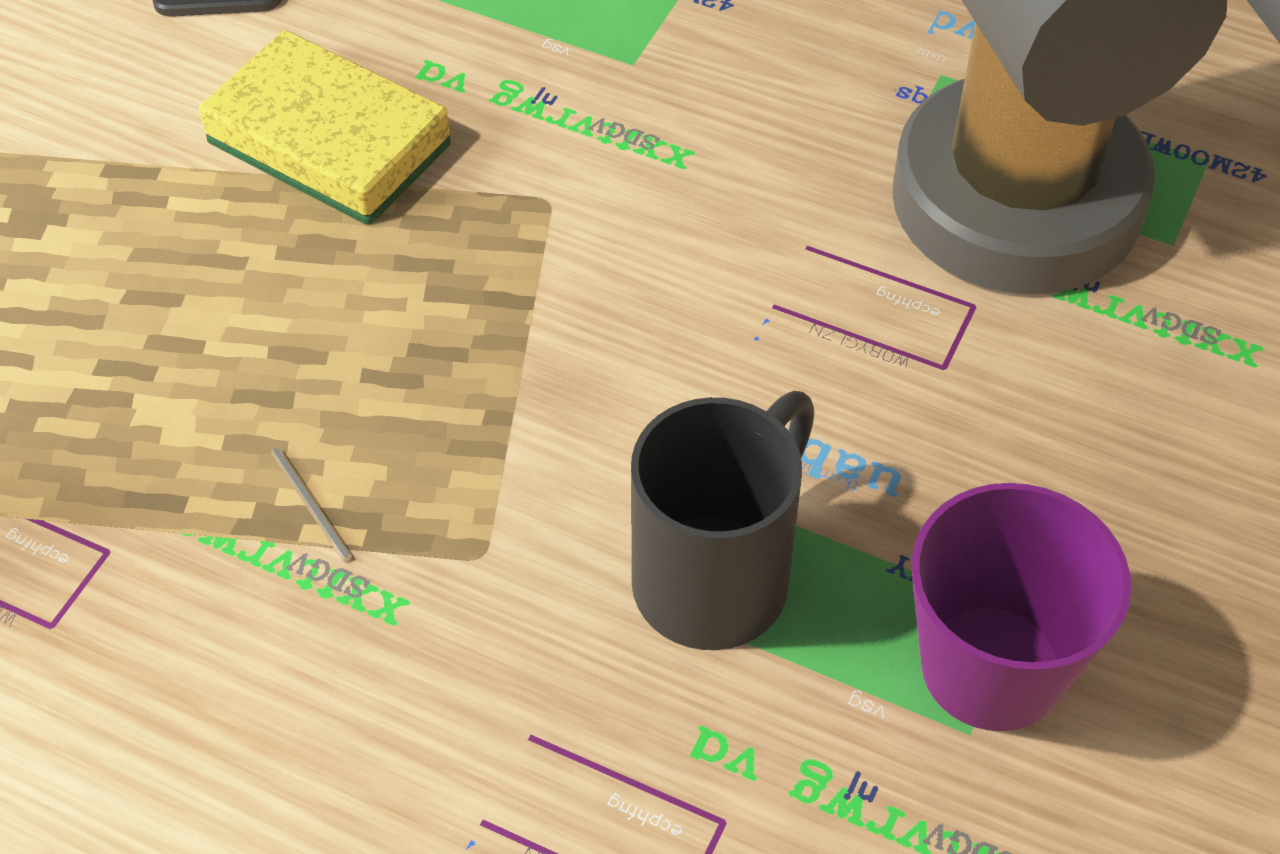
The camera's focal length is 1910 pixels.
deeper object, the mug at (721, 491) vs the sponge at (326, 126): sponge
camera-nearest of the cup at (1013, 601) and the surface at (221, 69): cup at (1013, 601)
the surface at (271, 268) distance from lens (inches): 37.0
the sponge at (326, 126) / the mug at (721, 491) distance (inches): 11.5
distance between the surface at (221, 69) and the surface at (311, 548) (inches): 12.3
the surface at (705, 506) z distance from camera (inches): 33.2
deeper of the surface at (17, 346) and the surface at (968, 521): surface at (17, 346)
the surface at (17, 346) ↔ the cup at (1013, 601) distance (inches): 18.9
